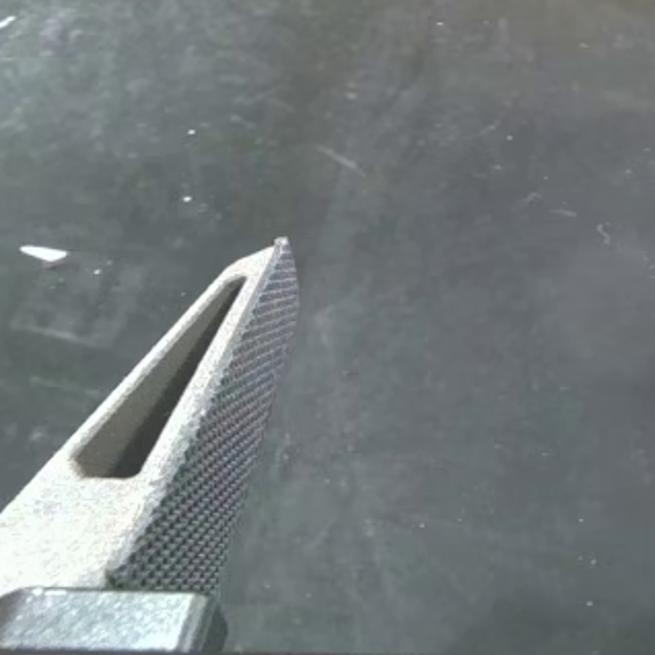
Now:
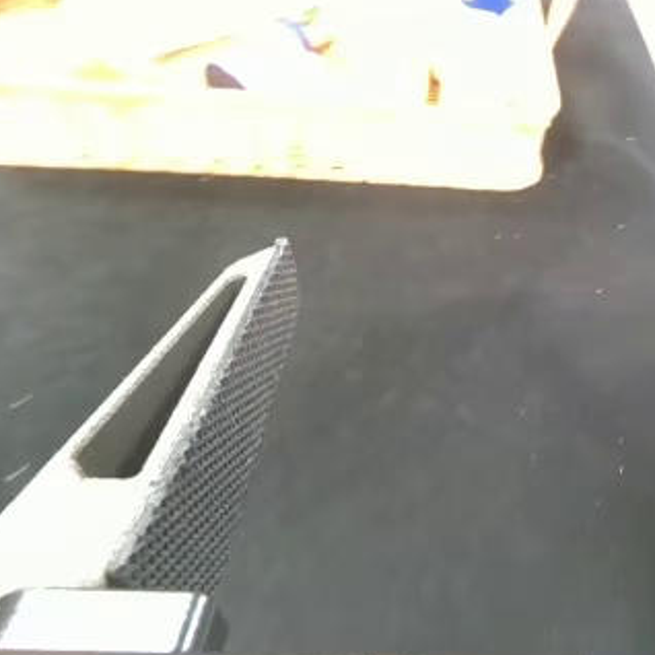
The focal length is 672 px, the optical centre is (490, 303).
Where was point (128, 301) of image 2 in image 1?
[291, 47]
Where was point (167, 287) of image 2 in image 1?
[330, 39]
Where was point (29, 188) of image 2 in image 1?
out of view
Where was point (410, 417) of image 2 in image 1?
[547, 226]
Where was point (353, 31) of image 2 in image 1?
out of view
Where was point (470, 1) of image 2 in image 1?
out of view
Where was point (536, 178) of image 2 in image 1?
out of view
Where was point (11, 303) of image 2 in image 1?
[183, 28]
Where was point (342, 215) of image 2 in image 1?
out of view
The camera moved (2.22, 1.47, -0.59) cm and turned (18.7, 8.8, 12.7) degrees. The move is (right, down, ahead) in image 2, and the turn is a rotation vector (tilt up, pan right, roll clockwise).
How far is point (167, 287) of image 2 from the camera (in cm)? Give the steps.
Same point in image 1: (330, 39)
Lens distortion: small
With the camera's turn undone = (330, 39) rotated by (-18.7, -8.8, -12.7) degrees = (199, 314)
Parallax in x = 199 - 167 = 32 px
Pixels from centre = 199 - 490 = -291 px
Depth = (focal length * move right - pixels from centre * move ahead) / parallax = (672 * 2.22 - (-291) * (-0.59)) / 32 = (1491.84 - 171.69) / 32 = 1320.15 / 32 = 41.3 cm
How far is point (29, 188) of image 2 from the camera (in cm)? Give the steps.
Same point in image 1: out of view, so can't triangulate
Depth ≈ 43.9 cm
